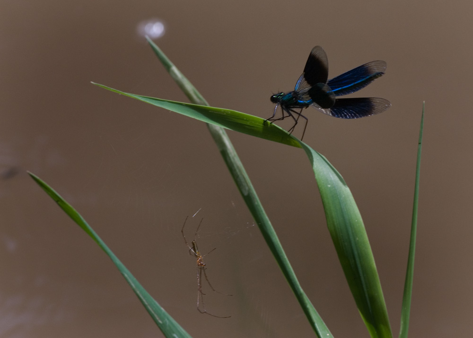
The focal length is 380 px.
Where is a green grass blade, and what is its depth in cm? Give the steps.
Pixel: (220, 117)
Opposite edges: (92, 82), (298, 143)
Span in pixels = sqrt((298 - 92)**2 + (143 - 82)**2) = 215 px
Physical span ~ 7.8 cm
Depth = focal length * physical span / span in pixels = 380 * 7.8 / 215 = 13.8 cm
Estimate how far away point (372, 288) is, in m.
0.132
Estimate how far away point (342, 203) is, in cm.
13.3
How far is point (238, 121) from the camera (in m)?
0.141
